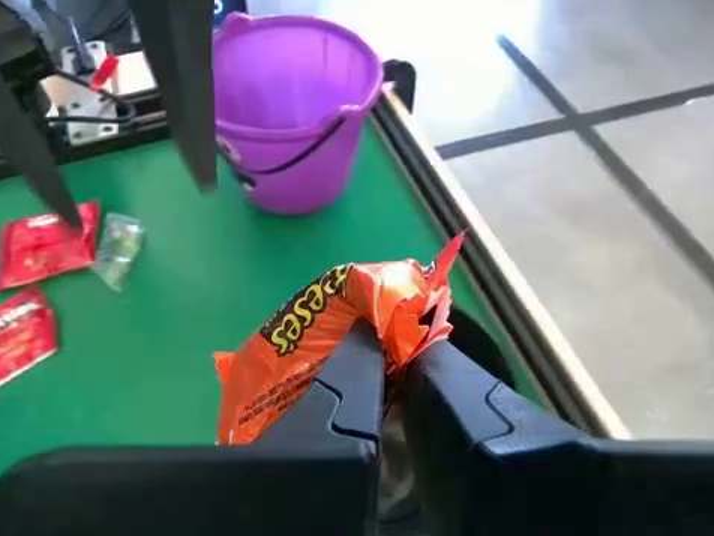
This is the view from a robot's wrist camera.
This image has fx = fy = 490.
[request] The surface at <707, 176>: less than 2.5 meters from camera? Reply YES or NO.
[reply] YES
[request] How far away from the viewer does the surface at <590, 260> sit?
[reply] 1.48 meters
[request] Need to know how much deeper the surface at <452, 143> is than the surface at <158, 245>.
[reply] 1.30 meters
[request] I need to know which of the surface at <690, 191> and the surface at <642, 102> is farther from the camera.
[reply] the surface at <642, 102>
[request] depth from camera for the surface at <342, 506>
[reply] 0.04 meters
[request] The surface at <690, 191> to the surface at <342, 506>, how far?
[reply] 2.00 meters
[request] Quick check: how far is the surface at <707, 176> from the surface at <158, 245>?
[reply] 1.91 meters
